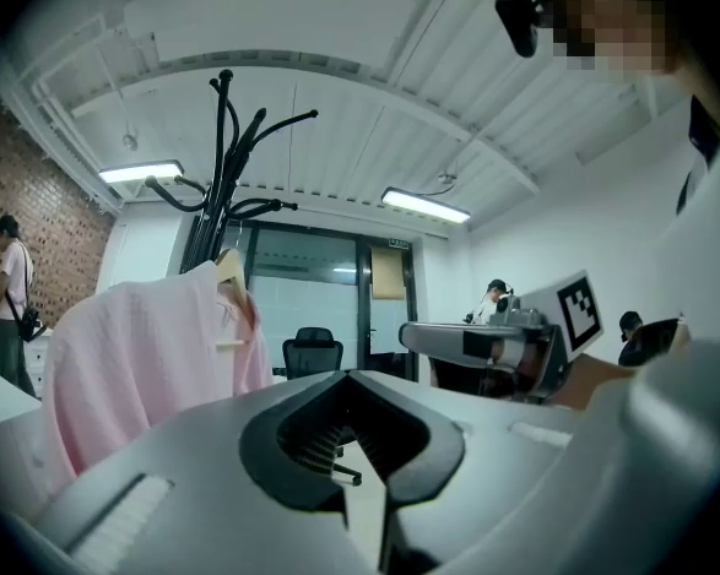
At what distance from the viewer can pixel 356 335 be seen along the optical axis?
8.522 feet

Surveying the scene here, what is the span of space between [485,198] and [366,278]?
7.028 ft

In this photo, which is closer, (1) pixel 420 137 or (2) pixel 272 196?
(1) pixel 420 137

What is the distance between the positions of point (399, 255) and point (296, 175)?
199.5 cm

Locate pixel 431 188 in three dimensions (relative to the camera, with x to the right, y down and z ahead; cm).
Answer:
(95.3, -131.0, 221.0)

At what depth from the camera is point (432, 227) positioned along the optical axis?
116.16 inches

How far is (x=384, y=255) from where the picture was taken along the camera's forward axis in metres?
2.99

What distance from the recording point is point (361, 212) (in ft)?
8.33

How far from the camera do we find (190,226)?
1.97 m

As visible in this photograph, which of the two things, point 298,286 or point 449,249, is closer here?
point 298,286

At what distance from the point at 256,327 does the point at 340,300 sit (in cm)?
229.7

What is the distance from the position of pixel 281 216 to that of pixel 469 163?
8.112 ft

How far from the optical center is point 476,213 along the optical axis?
2652mm

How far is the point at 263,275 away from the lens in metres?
2.36

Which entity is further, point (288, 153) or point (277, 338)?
point (277, 338)

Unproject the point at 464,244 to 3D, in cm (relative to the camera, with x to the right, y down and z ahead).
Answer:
(170.3, -69.4, 278.4)

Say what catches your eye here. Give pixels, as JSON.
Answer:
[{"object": "robe", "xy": [134, 365]}]

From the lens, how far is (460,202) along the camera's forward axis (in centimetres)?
243.4
